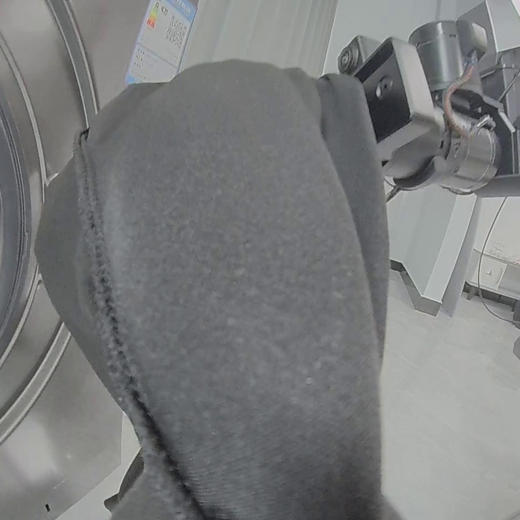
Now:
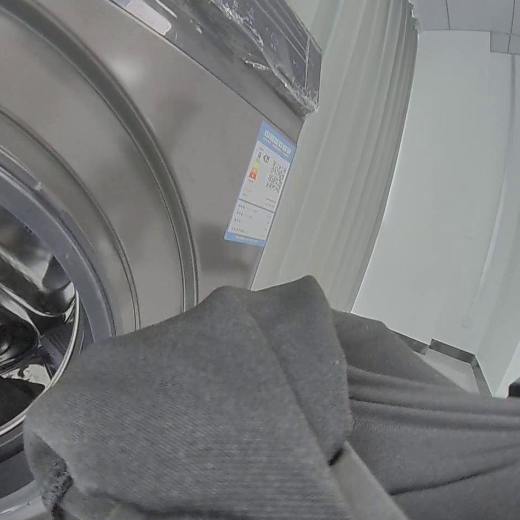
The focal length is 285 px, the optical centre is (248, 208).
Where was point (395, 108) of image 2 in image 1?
[318, 28]
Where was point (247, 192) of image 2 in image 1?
[146, 39]
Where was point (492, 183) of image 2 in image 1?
hidden
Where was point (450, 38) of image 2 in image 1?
out of view
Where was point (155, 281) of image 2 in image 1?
[56, 117]
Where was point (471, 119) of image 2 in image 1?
hidden
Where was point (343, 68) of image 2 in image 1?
out of view
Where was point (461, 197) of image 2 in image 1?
hidden
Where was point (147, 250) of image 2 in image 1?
[46, 82]
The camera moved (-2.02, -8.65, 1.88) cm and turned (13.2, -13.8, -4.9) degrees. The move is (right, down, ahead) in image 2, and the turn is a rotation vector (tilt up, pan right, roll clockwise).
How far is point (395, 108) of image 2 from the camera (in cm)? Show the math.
In image 1: (318, 28)
Lens distortion: too large to triangulate
Estimated depth ≈ 200.8 cm
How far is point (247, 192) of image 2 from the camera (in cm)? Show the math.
In image 1: (146, 39)
Lens distortion: too large to triangulate
Estimated depth ≈ 25.2 cm
